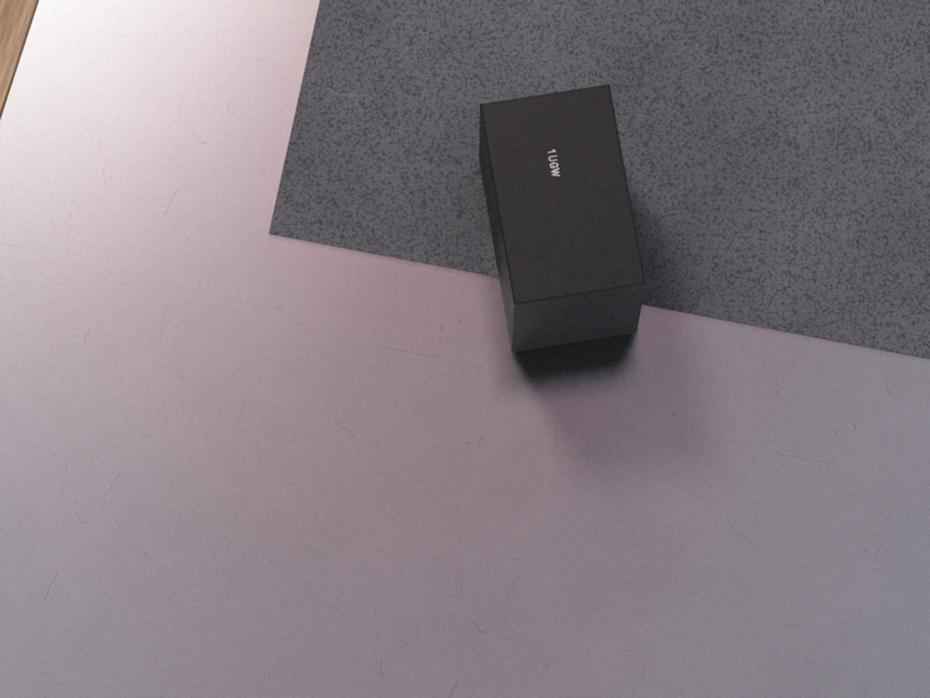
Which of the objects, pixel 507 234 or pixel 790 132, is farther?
pixel 790 132

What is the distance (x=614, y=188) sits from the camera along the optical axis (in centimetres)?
163.0

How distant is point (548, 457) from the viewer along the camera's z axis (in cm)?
168.9

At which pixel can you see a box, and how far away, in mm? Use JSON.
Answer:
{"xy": [560, 218], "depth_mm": 1627}

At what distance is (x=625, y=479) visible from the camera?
1.69m

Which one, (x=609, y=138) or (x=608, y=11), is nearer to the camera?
(x=609, y=138)

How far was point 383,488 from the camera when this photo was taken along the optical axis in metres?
1.69

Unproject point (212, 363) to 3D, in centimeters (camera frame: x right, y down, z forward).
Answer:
(-12.0, 0.7, 170.1)

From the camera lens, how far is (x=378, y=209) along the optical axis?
1.72 metres

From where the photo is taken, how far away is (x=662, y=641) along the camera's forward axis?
1667mm

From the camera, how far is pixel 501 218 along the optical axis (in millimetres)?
1627

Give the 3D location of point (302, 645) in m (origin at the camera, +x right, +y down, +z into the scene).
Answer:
(-0.076, 0.138, 1.667)

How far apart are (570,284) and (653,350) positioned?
9.8cm

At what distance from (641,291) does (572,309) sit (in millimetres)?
34

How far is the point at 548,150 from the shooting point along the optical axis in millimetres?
1635

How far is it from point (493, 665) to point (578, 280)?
0.617 feet

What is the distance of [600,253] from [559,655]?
192 millimetres

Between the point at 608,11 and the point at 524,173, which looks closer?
the point at 524,173
